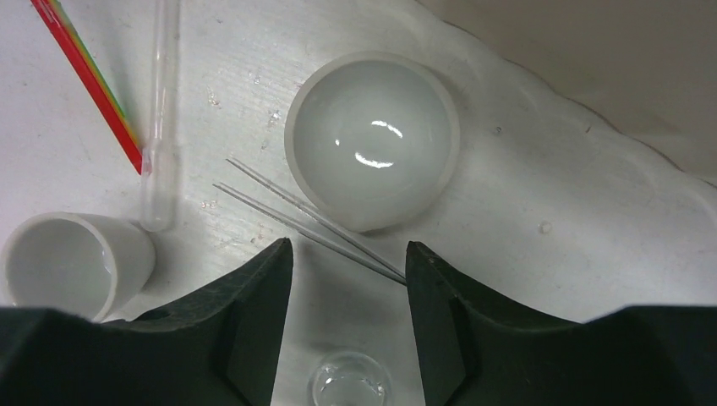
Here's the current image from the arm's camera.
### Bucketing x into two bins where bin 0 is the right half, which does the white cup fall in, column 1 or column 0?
column 1

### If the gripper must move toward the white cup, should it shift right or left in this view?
left

